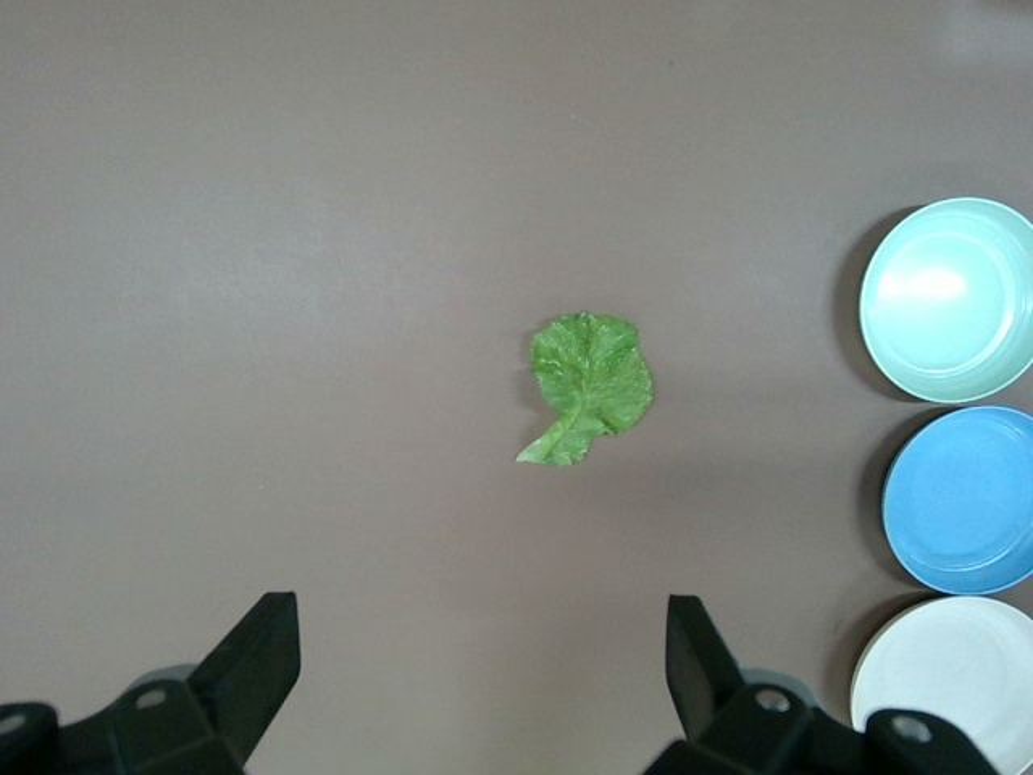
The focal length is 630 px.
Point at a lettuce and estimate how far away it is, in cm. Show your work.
Location: (589, 367)
Opposite edges: (581, 458), (598, 316)
Size in the image = √((598 - 581)² + (458 - 316)²) = 143 px
Actual size ≈ 14.2 cm
Distance = focal length × actual size / size in the image = 630 × 14.2 / 143 = 62.6 cm
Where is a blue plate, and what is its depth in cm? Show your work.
Location: (959, 483)
Opposite edges: (957, 410), (957, 593)
Size in the image = 593 - 410 = 183 px
Actual size ≈ 19.3 cm
Distance = focal length × actual size / size in the image = 630 × 19.3 / 183 = 66.4 cm
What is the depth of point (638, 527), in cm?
64.5
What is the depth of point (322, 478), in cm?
62.7
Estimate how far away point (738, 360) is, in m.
0.629
